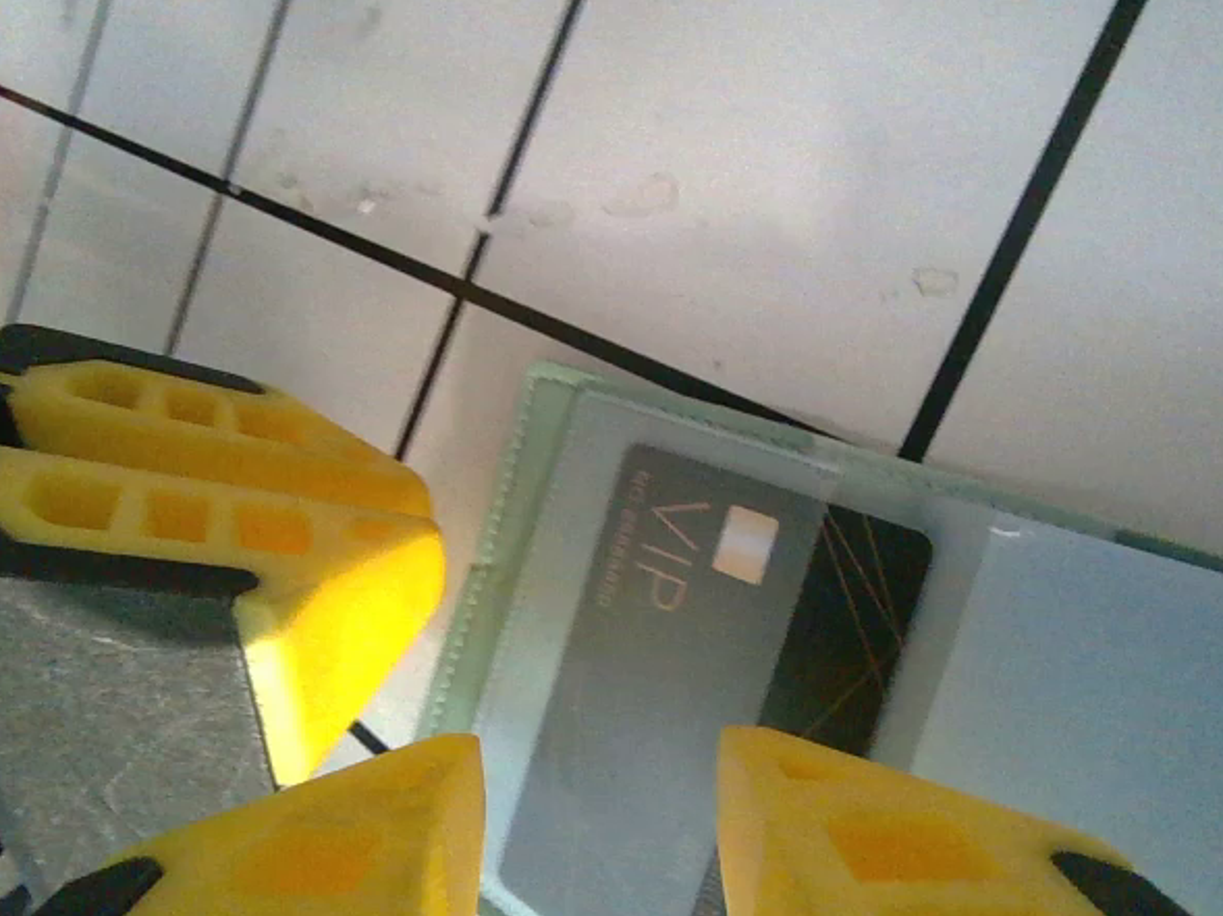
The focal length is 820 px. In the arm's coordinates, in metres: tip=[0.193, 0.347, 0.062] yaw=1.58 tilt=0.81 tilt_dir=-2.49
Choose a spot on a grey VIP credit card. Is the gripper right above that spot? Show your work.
Grey VIP credit card: pixel (642, 692)
Where the gripper would land: (738, 724)
Error right in the picture ≈ -0.017 m
Error up in the picture ≈ 0.004 m
Picture right, in the arm's axes = (cos(yaw), sin(yaw)) = (cos(1.58), sin(1.58)) = (-0.009, 1.000)
Picture up, in the arm's axes = (-sin(yaw), cos(yaw)) = (-1.000, -0.009)
Move = error right × picture right + error up × picture up = -0.017 × (-0.009, 1.000) + 0.004 × (-1.000, -0.009) = (-0.004, -0.017) m
New position = tip + move = (0.193, 0.347) + (-0.004, -0.017) = (0.189, 0.330) m
Length of the move = √((-0.004)² + (-0.017)²) = 0.017 m
Lined up (within 0.02 m)? 0.017 < 0.02, so yes
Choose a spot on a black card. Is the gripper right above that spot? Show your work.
Black card: pixel (860, 611)
Where the gripper would land: (738, 724)
Error right in the picture ≈ 0.020 m
Error up in the picture ≈ 0.017 m
Picture right, in the arm's axes = (cos(yaw), sin(yaw)) = (cos(1.58), sin(1.58)) = (-0.009, 1.000)
Picture up, in the arm's axes = (-sin(yaw), cos(yaw)) = (-1.000, -0.009)
Move = error right × picture right + error up × picture up = 0.020 × (-0.009, 1.000) + 0.017 × (-1.000, -0.009) = (-0.017, 0.020) m
New position = tip + move = (0.193, 0.347) + (-0.017, 0.020) = (0.176, 0.367) m
Length of the move = √((-0.017)² + 0.020²) = 0.026 m
Lined up (within 0.02 m)? 0.026 ≥ 0.02, so no
